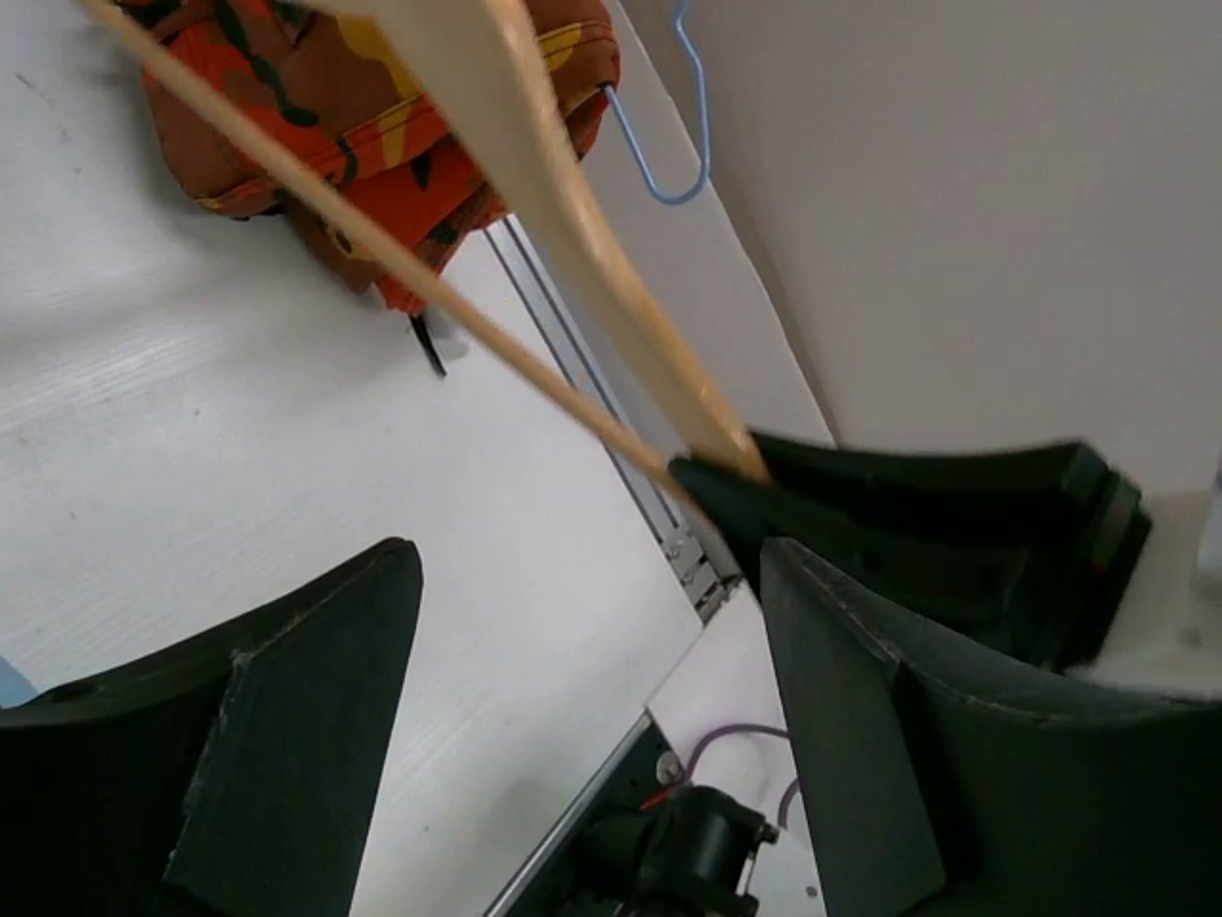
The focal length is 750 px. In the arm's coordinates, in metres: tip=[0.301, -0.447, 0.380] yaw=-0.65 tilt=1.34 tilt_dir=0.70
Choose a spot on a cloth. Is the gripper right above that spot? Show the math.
Cloth: at (325, 85)
Spot straight below the gripper: (154, 676)
Gap right in the image: about -0.011 m, ignoring height (the point only appears right of the landing spot because of the viewpoint)
Gap up in the image: about 0.283 m
Image right, in the arm's axes = (cos(yaw), sin(yaw)) = (cos(-0.65), sin(-0.65)) = (0.796, -0.605)
Image up, in the arm's axes = (-sin(yaw), cos(yaw)) = (0.605, 0.796)
Move = gap right * image right + gap up * image up = -0.011 * (0.796, -0.605) + 0.283 * (0.605, 0.796) = (0.162, 0.232) m
New position = tip + move = (0.301, -0.447) + (0.162, 0.232) = (0.463, -0.215) m
Length of the move = sqrt(0.162^2 + 0.232^2) = 0.283 m
Lined up (within 0.02 m)? 0.283 >= 0.02, so no
